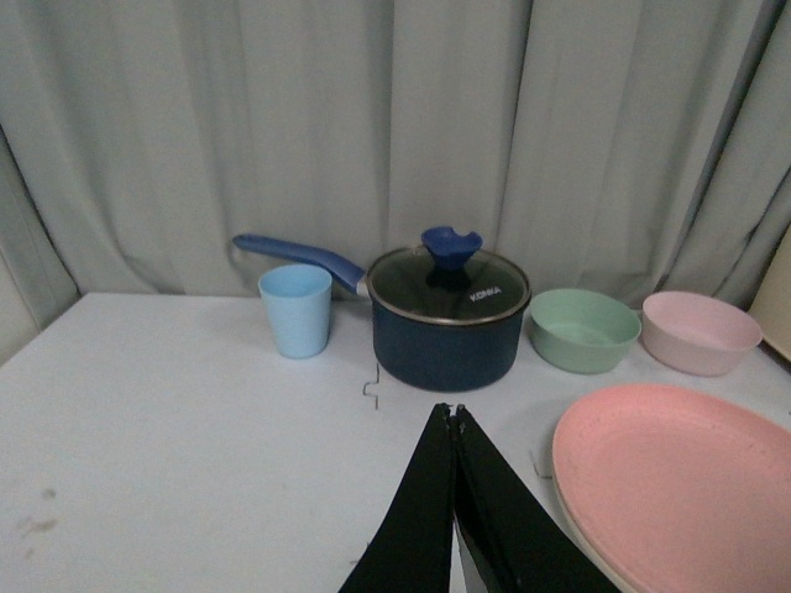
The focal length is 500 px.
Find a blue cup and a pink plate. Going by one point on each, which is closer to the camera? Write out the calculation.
Blue cup: pixel (300, 321), depth ≈ 51.0 cm
Pink plate: pixel (674, 476), depth ≈ 40.0 cm
Comparison: 40.0 < 51.0
Closer to the camera: pink plate
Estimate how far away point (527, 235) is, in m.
0.57
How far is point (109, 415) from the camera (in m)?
0.47
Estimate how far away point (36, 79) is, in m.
0.48
